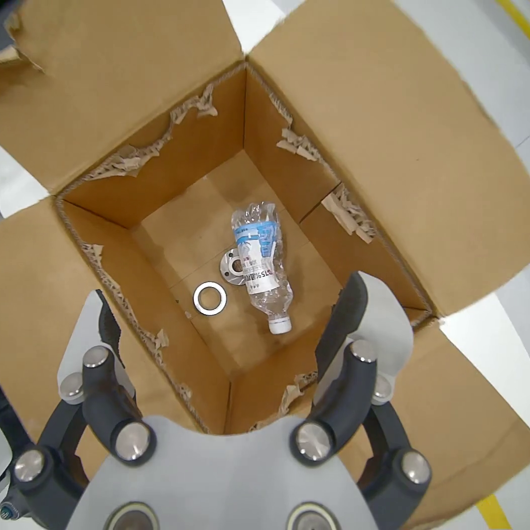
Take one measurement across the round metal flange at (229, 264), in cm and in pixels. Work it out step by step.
Actual size ≈ 5.3 cm
Endpoints: (227, 251), (234, 285)
Size in the image = √((234 - 227)² + (285 - 251)²) = 35 px
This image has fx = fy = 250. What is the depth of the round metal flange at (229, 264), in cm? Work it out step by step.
Depth = focal length × actual size / size in the image = 250 × 5.3 / 35 = 37.9 cm
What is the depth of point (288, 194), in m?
0.335
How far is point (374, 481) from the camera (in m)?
0.065
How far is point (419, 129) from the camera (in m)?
0.196
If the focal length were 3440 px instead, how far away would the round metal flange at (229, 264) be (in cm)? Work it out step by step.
Depth = focal length × actual size / size in the image = 3440 × 5.3 / 35 = 520.9 cm
